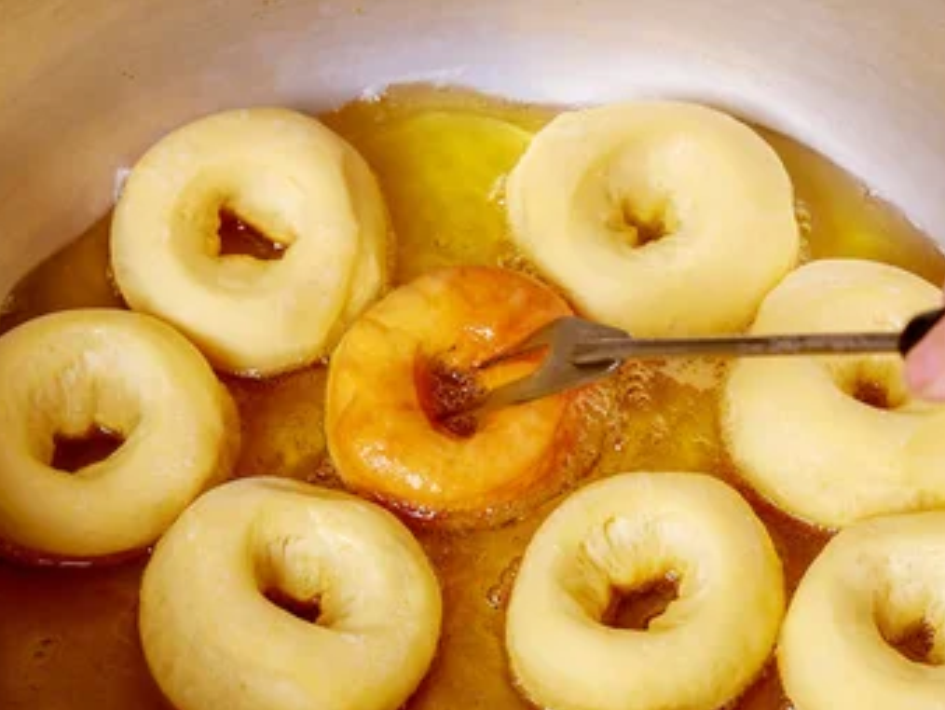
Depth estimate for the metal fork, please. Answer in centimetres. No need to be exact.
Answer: 81 centimetres
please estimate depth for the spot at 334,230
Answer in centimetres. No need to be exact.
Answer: 87 centimetres
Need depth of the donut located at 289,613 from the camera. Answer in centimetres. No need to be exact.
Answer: 81 centimetres
